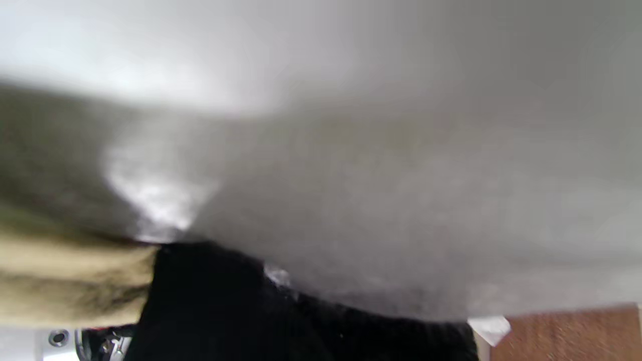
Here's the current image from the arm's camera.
- sensor-to-spot at 519,346 distance: 39 cm.
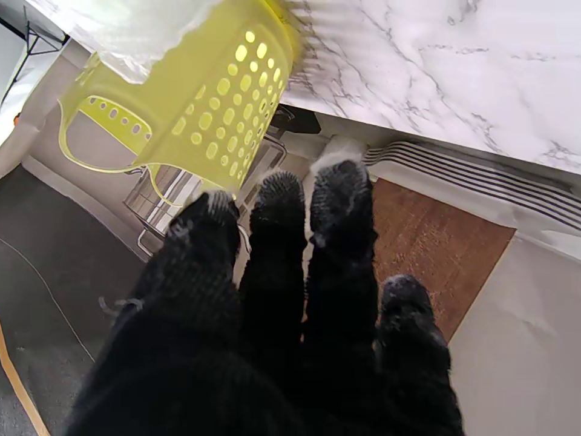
- sensor-to-basket seen at 217,103 distance: 30 cm.
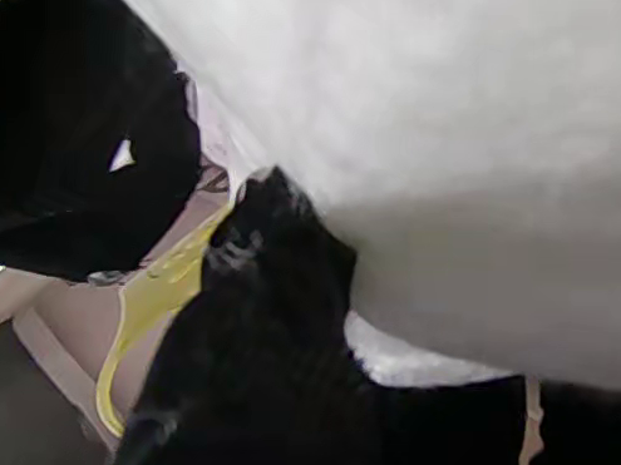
- sensor-to-spot at 64,315 distance: 88 cm.
